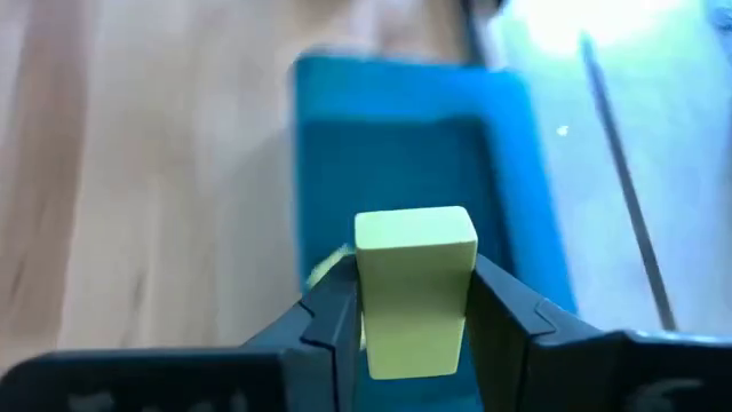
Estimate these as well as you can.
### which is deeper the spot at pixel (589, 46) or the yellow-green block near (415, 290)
The spot at pixel (589, 46) is deeper.

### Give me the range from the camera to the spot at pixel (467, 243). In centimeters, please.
Maybe 9 cm.

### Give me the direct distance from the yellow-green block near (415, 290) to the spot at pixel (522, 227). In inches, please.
Just about 9 in.

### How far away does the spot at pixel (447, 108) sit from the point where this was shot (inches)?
The camera is 13 in from the spot at pixel (447, 108).

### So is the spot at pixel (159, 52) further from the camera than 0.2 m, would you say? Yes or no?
yes

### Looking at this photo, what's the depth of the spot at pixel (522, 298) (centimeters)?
The camera is 8 cm from the spot at pixel (522, 298).

